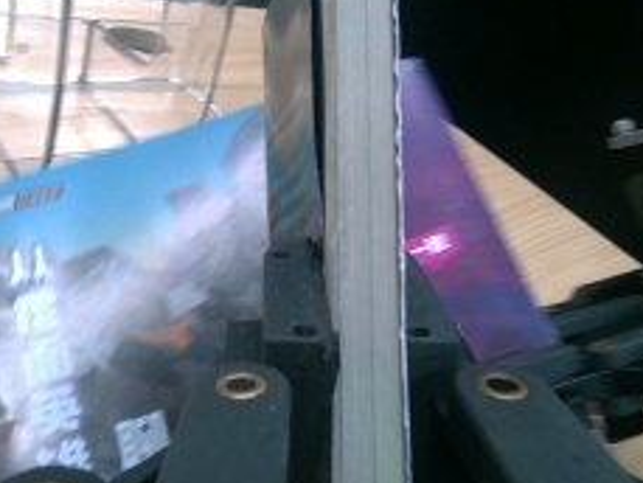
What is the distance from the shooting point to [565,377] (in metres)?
0.178

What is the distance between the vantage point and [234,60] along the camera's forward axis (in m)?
0.506

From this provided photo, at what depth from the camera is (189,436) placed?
0.061 meters

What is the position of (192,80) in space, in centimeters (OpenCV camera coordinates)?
(-9.6, -11.9, 44.6)

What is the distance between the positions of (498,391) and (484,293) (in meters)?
0.141

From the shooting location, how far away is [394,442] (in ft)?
0.246

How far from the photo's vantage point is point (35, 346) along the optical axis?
0.198 metres

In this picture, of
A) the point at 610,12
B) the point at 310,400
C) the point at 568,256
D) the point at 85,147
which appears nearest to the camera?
the point at 310,400

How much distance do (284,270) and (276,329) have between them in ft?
0.066

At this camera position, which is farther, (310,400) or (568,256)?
(568,256)

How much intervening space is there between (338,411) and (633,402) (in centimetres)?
13.5

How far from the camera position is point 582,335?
0.210m

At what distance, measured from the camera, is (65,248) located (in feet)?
0.734

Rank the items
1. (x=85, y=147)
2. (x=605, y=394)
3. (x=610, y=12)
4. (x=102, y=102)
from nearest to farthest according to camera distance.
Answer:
(x=605, y=394) < (x=85, y=147) < (x=102, y=102) < (x=610, y=12)

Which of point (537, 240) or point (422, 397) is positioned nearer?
point (422, 397)

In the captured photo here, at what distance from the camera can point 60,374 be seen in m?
0.194

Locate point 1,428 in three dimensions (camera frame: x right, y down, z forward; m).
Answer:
(-0.098, 0.057, 0.176)

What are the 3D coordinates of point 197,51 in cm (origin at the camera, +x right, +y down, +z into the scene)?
(-10.1, -15.3, 49.0)

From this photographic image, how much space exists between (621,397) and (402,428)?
129 millimetres

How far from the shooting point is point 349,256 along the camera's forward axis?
0.265ft

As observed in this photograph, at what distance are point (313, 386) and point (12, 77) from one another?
35.6 cm

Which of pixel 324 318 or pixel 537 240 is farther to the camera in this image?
pixel 537 240
